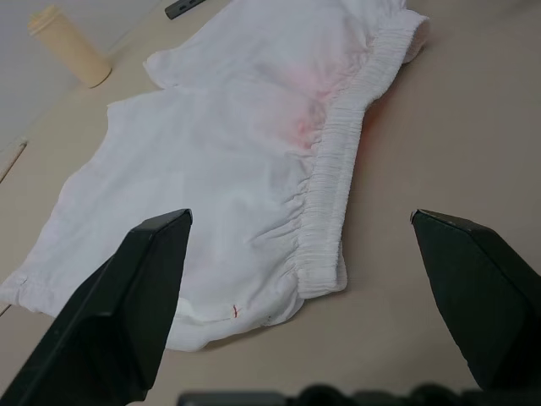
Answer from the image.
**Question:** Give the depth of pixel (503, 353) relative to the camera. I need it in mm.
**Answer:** 64

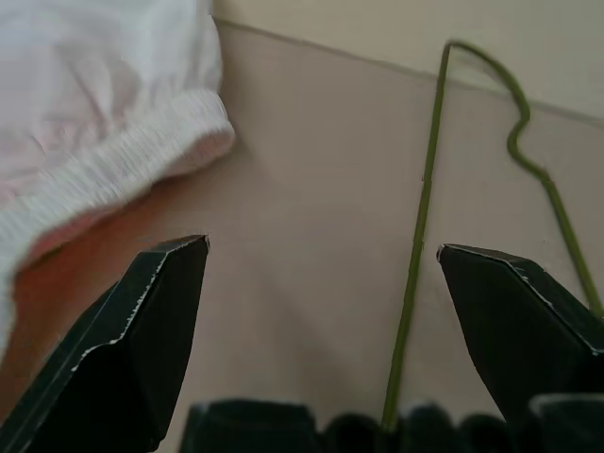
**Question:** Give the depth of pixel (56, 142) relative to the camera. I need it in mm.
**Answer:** 168

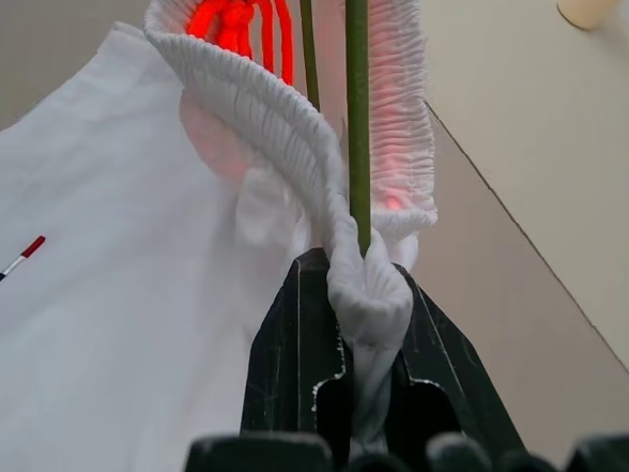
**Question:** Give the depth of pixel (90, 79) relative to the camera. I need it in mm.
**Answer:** 258

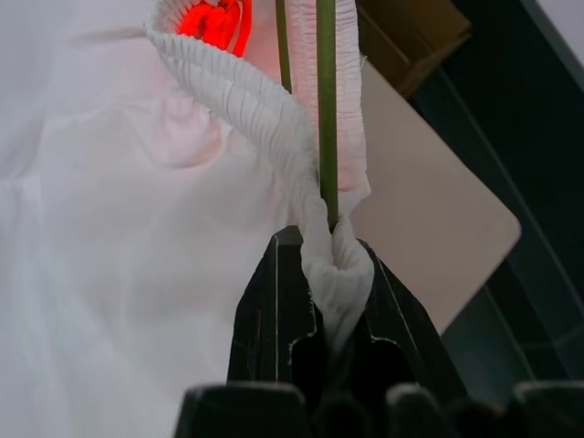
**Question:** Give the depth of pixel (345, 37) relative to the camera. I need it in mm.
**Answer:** 100

